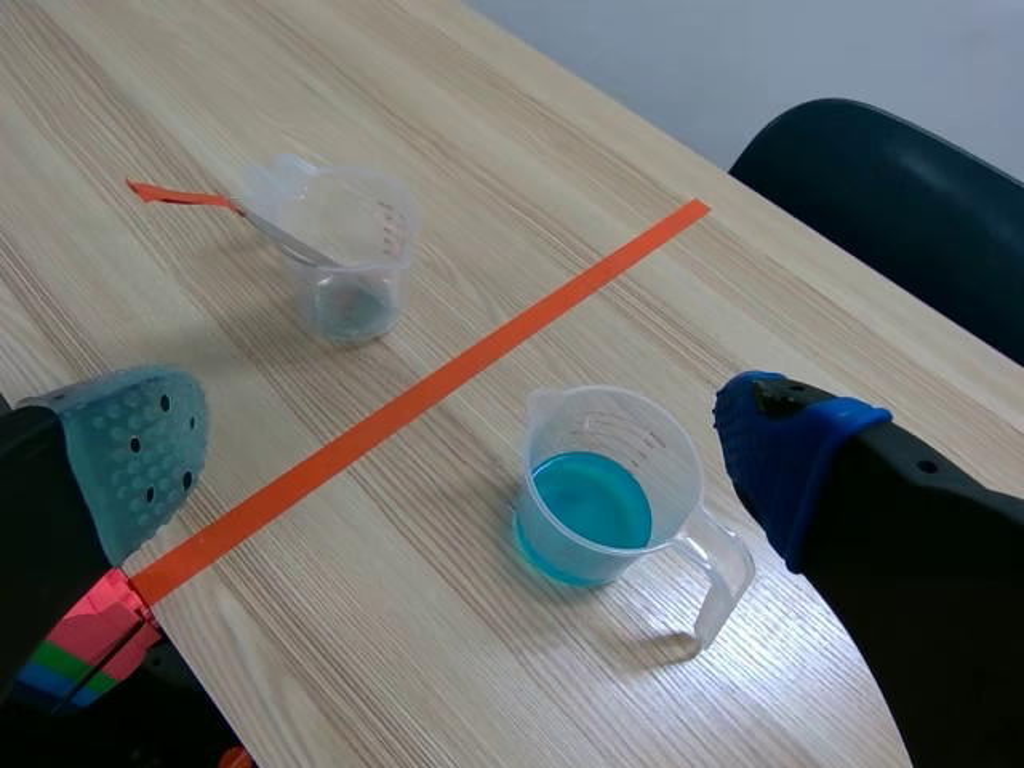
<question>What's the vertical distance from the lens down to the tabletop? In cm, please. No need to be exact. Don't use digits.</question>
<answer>thirty-six centimetres</answer>
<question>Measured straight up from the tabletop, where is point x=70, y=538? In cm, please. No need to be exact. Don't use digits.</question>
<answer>twenty-seven centimetres</answer>
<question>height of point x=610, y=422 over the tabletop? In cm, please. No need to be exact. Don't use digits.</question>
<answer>six centimetres</answer>
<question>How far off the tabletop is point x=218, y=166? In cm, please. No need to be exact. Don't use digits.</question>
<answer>zero centimetres</answer>
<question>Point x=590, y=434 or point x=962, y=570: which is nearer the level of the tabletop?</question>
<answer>point x=590, y=434</answer>
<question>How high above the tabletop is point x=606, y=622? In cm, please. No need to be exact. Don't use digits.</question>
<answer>zero centimetres</answer>
